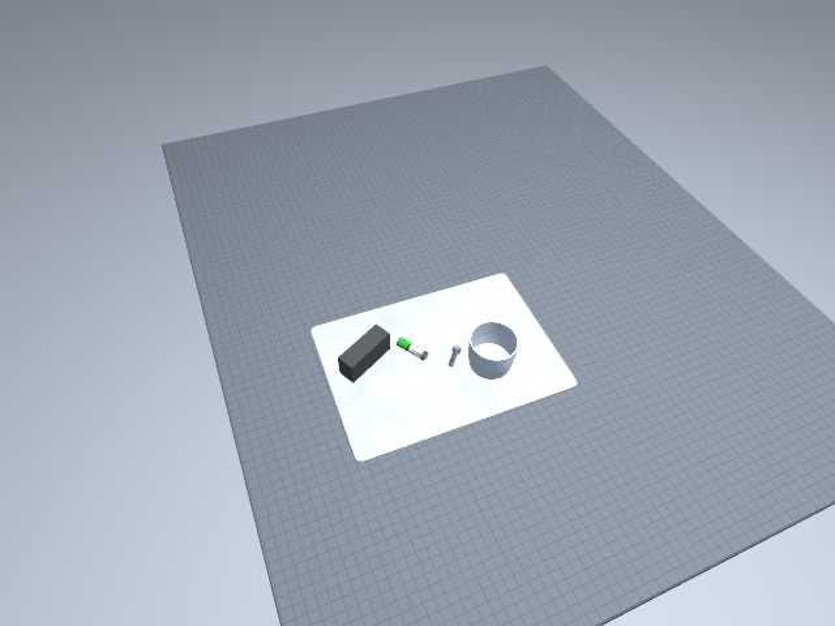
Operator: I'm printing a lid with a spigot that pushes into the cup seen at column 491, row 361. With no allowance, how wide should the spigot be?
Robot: 6.6cm.
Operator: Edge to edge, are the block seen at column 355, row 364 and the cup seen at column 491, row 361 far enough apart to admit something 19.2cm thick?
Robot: No.
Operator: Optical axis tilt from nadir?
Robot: 39 deg.
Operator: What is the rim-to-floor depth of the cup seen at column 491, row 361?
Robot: 4.8cm.
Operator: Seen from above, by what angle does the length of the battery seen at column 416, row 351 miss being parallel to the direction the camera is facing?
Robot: 57 deg.
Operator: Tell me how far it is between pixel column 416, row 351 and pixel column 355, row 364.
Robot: 10.0cm.
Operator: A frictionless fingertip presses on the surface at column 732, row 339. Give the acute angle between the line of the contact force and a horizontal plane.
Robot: 90 deg.
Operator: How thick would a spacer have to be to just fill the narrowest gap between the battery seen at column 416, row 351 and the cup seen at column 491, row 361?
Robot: 6.0cm.
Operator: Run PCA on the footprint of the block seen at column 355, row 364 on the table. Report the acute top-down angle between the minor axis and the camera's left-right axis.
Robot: 38 deg.
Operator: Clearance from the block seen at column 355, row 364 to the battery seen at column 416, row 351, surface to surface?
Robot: 1.0cm.
